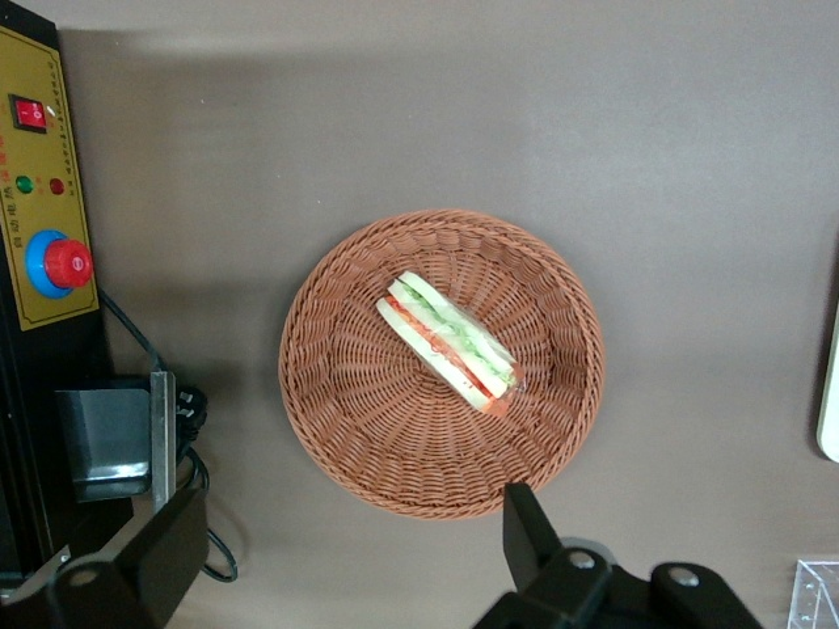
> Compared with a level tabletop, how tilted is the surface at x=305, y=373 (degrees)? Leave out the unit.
60
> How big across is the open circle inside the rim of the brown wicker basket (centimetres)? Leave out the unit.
27
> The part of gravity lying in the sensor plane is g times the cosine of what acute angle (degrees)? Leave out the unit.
78
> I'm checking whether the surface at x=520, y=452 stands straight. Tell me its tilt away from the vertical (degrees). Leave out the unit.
36
